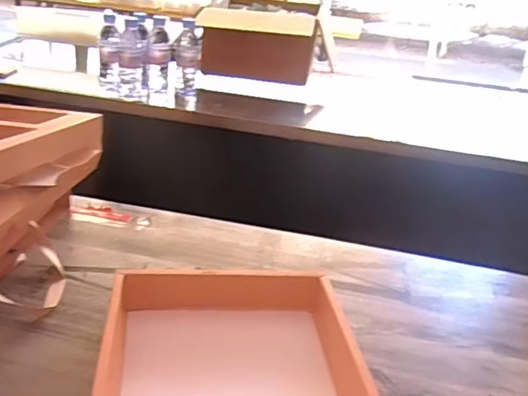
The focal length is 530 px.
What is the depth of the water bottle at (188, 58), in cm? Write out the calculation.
Edges: (186, 19), (186, 108)
Physical size ≈ 22.1 cm
Apparent size = 108 - 19 = 89 px
Distance = focal length * physical size / apparent size = 530 * 22.1 / 89 = 131.6 cm
